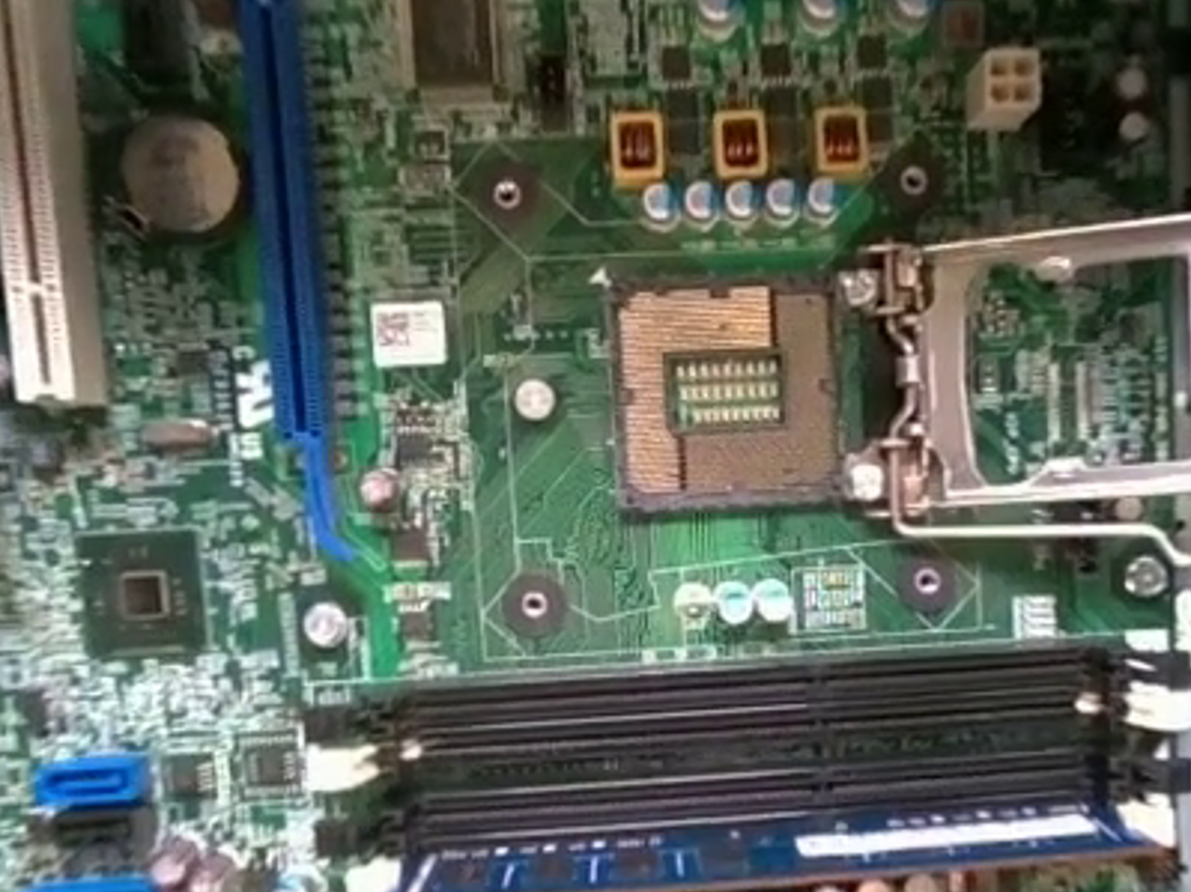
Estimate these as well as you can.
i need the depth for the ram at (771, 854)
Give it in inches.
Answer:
8.3
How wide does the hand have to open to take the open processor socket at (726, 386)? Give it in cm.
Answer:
4.1
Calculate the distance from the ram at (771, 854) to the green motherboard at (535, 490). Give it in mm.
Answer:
80
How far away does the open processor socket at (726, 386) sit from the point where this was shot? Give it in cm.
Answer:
22.0
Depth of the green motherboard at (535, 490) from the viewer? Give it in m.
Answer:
0.221
